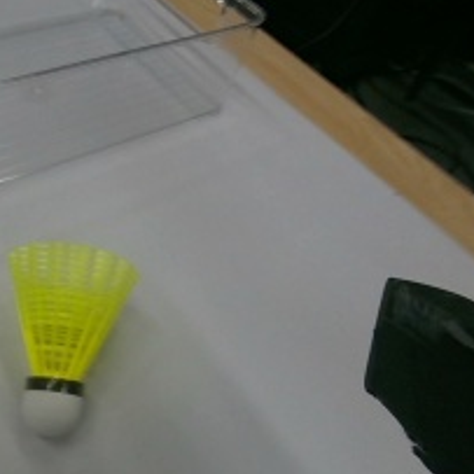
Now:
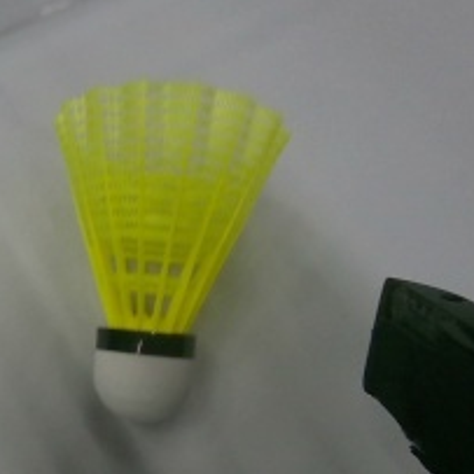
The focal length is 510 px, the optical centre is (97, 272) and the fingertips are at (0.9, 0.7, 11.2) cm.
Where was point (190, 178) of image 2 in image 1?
[83, 294]
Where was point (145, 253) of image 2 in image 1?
[57, 333]
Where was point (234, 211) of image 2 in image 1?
[106, 313]
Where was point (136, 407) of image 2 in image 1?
[49, 423]
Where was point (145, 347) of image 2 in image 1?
[55, 387]
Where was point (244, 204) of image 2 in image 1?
[112, 310]
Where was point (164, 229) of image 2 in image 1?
[68, 320]
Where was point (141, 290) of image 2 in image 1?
[53, 355]
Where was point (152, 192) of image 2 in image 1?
[63, 300]
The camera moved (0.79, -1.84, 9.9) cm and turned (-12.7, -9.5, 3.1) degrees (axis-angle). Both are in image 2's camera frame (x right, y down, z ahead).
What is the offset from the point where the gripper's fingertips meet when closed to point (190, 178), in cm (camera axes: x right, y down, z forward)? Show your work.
In image 1: (83, 294)
Lens distortion: small
With the camera's turn undone = (83, 294) rotated by (12.7, 9.5, -3.1) degrees = (167, 178)
Parallax in x = 167 - 190 = -23 px
Pixels from centre = 167 - 97 = 70 px
Depth = (focal length * move right - pixels from centre * move ahead) / parallax = (510 * 0.79 - 70 * 9.9) / (-23) = (402.9 - 693) / (-23) = -290.1 / (-23) = 12.6 cm
Right of the camera = (x - centre x) * depth / focal length = (190 - 97) * 12.6 / 510 = 2.3 cm
Down from the camera = (y - centre y) * depth / focal length = (178 - 272) * 12.6 / 510 = -2.3 cm
From the fingertips = (right, down, depth) - fingertips = (2.3, -2.3, 12.6) - (0.9, 0.7, 11.2) = (1.4, -3.0, 1.4) cm
Is that point where the fingertips would close? no
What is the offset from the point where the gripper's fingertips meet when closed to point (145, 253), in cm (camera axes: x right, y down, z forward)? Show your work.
In image 1: (57, 333)
Lens distortion: small
With the camera's turn undone = (57, 333) rotated by (12.7, 9.5, -3.1) degrees = (142, 219)
Parallax in y = 219 - 253 = -34 px
Pixels from centre = 219 - 272 = -53 px
Depth = (focal length * move down - pixels from centre * move ahead) / parallax = (510 * (-1.84) - (-53) * 9.9) / (-34) = (-938.4 - (-524.7)) / (-34) = -413.7 / (-34) = 12.2 cm
Right of the camera = (x - centre x) * depth / focal length = (145 - 97) * 12.2 / 510 = 1.1 cm
Down from the camera = (y - centre y) * depth / focal length = (253 - 272) * 12.2 / 510 = -0.5 cm
From the fingertips = (right, down, depth) - fingertips = (1.1, -0.5, 12.2) - (0.9, 0.7, 11.2) = (0.2, -1.2, 1.0) cm
Is that point where the fingertips would close? maybe
